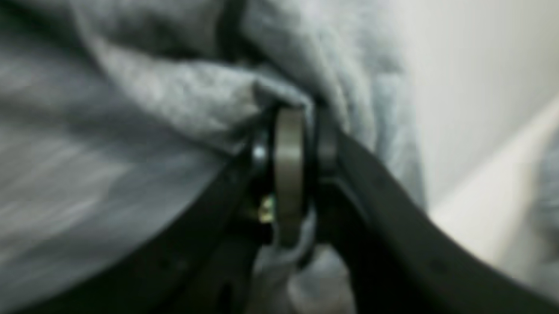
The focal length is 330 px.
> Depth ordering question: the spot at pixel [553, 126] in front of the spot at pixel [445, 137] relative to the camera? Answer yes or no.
No.
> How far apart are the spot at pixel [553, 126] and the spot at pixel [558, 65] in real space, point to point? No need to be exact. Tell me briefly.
Roughly 4 cm.
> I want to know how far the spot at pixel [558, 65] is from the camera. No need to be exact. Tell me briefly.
Roughly 22 cm from the viewpoint.
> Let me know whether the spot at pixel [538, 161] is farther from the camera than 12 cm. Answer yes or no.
Yes.
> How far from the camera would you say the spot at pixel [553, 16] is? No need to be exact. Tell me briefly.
Somewhere near 21 cm.
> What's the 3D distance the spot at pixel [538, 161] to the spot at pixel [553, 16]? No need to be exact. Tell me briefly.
Straight line: 10 cm.
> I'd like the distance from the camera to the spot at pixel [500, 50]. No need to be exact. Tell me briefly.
Estimated at 20 cm.
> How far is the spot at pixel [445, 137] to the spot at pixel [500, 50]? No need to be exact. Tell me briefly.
7 cm or so.
